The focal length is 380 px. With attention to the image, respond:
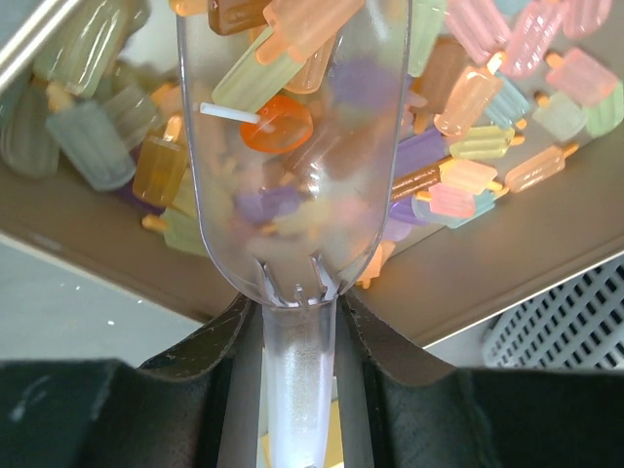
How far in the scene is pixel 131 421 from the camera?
4.0 cm

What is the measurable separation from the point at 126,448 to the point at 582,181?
0.684 ft

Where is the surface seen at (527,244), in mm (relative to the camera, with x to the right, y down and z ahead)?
(104, 3, 183)

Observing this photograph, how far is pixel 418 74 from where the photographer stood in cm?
14.6

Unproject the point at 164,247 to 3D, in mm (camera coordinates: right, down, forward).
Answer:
(-63, 4, 162)

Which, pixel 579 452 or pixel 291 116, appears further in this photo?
pixel 291 116

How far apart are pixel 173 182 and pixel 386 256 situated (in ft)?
0.403

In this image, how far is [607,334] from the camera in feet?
0.699

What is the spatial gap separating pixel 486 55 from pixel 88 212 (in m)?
0.167

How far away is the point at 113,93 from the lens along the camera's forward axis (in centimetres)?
12.9

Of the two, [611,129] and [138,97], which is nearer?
[138,97]

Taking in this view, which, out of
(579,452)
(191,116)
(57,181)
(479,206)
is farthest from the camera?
(479,206)

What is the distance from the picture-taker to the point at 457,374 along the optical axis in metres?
0.035

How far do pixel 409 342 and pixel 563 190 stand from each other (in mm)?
144

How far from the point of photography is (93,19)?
0.114 meters

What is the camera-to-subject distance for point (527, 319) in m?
0.285

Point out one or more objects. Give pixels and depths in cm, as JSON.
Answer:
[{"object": "scoop", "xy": [283, 196], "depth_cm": 12.2}]

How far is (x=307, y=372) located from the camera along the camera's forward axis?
0.404ft
